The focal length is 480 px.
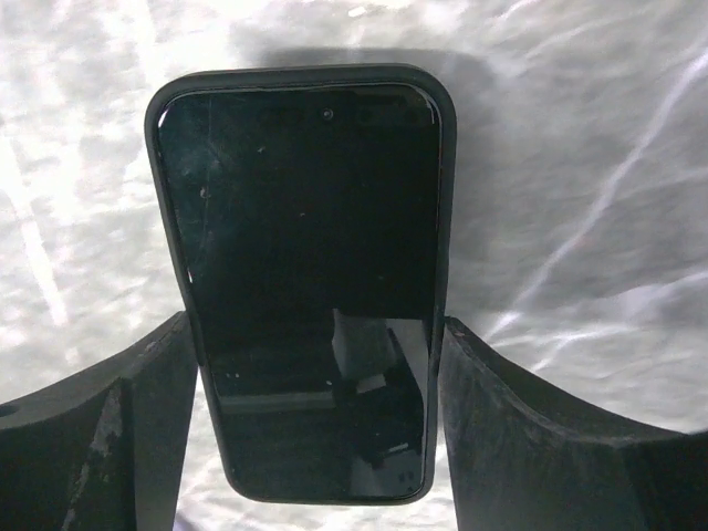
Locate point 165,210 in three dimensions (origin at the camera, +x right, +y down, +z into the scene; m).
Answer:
(-0.051, -0.015, 0.127)

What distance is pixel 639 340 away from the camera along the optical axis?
0.15 meters

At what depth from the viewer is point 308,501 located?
0.17 m

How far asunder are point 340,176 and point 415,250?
28mm

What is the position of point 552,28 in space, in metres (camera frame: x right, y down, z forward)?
(0.045, -0.054, 0.109)

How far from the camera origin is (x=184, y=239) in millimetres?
130

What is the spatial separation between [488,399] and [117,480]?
7.2cm

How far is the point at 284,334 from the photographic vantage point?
14.2cm

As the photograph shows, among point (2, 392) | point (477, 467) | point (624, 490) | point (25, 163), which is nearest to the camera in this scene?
point (624, 490)

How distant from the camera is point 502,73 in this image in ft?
0.39

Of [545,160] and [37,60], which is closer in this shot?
[545,160]

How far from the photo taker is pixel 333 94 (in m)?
0.11

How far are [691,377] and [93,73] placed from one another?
0.692 ft

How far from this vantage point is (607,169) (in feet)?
0.40

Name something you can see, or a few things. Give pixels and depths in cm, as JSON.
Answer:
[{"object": "dark case", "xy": [305, 278], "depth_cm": 13.3}]

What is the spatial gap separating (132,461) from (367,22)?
114 mm

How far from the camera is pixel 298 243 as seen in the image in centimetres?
12.8

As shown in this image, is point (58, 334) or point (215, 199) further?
point (58, 334)
